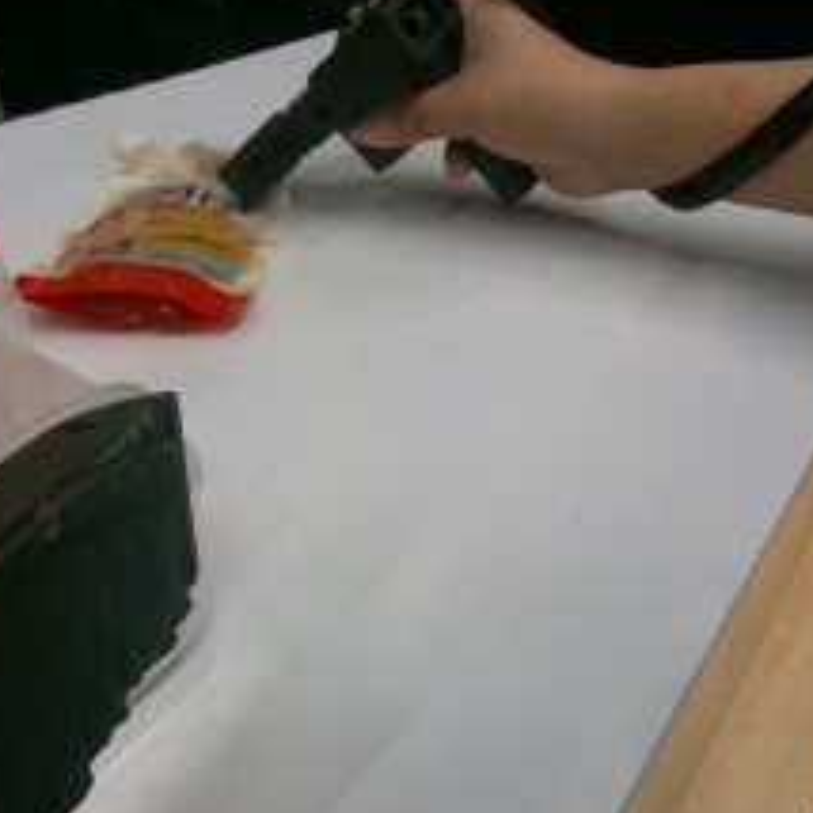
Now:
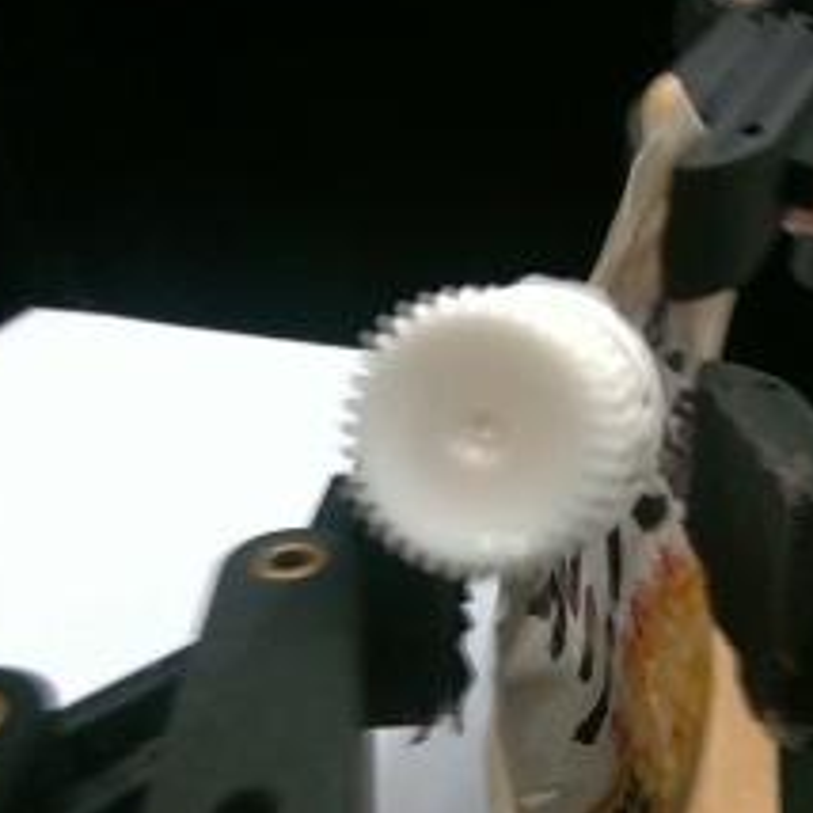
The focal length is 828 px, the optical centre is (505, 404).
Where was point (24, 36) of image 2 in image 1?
out of view
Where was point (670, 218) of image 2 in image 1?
moved
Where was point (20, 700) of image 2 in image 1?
on the gripper
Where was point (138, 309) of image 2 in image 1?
hidden
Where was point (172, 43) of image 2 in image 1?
out of view
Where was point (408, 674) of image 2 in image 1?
on the gripper
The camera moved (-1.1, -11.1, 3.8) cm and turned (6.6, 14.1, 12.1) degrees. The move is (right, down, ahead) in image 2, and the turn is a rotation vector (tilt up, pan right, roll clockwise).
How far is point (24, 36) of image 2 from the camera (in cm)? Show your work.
In image 1: out of view, so can't triangulate
Depth ≈ 123.1 cm
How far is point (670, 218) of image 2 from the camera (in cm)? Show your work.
In image 1: it moved, so can't triangulate
Depth ≈ 10.8 cm
